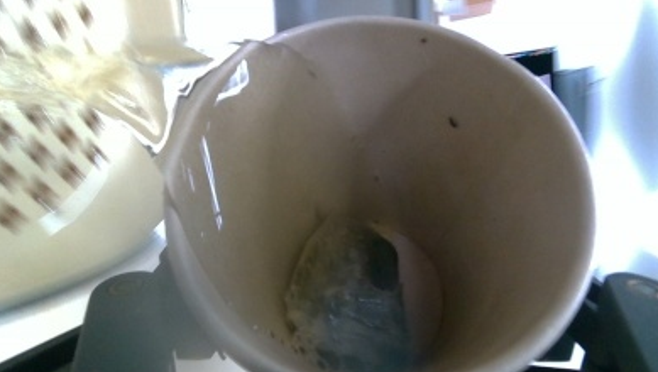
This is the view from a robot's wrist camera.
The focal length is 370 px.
Q1. Camera-to-pixel (73, 181) range (meters)? Just the number.
A1. 0.124

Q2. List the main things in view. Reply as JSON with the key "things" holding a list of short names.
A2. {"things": ["paper cup", "crumpled plastic in the cup", "clear plastic wrapping", "pale item with a brown pattern", "dark gripper fingers"]}

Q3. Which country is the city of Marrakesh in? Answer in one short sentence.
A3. Marrakesh is in Morocco.

Q4. Estimate depth: pixel (44, 97). Measure in meters. Just the number.
A4. 0.117

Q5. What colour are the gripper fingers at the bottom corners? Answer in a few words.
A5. Dark grey

Q6. Relative to the camera, is pixel (168, 92) nearer than the spot at pixel (17, 164)?
A6. no

Q7. Please identify which of pixel (31, 227) and pixel (139, 21) is nearest the camera.
A7. pixel (31, 227)

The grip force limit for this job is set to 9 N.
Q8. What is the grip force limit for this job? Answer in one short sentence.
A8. The grip force limit is 9 N.

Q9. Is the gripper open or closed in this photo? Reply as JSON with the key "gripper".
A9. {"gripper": "open"}

